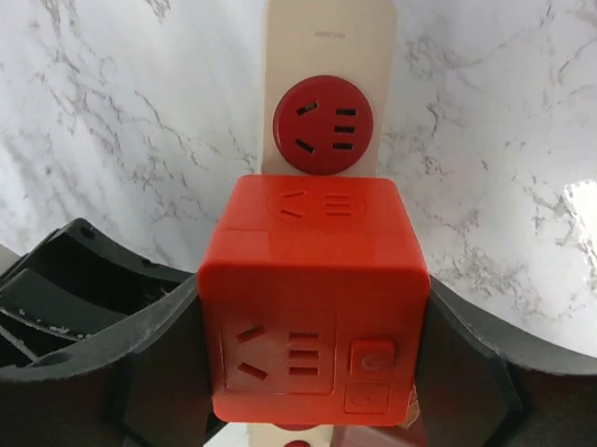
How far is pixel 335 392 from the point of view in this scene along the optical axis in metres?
0.123

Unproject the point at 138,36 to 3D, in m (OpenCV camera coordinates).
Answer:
(-0.095, -0.112, 0.264)

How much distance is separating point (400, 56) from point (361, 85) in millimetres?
67

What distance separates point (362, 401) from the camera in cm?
12.4

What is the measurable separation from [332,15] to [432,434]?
123 mm

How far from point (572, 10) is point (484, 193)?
0.080 meters

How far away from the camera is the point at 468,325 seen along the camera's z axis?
91 millimetres

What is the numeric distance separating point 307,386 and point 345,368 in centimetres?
1.3

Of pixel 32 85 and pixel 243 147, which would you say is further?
pixel 32 85

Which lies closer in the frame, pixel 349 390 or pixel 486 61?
pixel 349 390

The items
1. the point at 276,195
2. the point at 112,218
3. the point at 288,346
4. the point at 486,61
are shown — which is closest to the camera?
the point at 288,346

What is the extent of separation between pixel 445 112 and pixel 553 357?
146 millimetres

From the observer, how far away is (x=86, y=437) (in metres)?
0.063

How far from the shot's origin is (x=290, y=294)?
11.1cm

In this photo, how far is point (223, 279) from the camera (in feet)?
0.363

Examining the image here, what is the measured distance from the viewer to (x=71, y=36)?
0.948 feet

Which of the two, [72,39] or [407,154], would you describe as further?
[72,39]

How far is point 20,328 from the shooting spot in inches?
6.30

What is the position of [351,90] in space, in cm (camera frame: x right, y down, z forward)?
(1.7, -4.3, 14.0)

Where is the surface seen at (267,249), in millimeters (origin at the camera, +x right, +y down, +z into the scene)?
(-8, 7, 113)

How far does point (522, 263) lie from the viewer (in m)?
0.195

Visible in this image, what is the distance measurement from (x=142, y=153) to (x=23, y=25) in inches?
5.14

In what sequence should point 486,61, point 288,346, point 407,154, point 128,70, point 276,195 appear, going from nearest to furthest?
1. point 288,346
2. point 276,195
3. point 486,61
4. point 407,154
5. point 128,70
